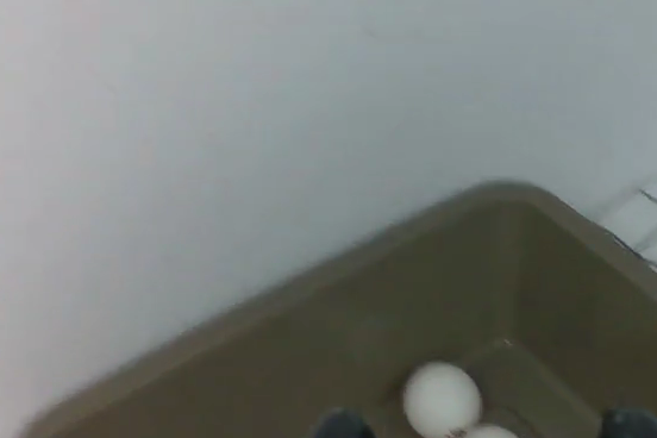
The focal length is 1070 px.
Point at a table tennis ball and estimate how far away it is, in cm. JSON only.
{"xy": [443, 400], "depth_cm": 55.2}
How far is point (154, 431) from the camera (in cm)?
49.4
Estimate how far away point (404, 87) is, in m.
0.526
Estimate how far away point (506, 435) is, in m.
0.534
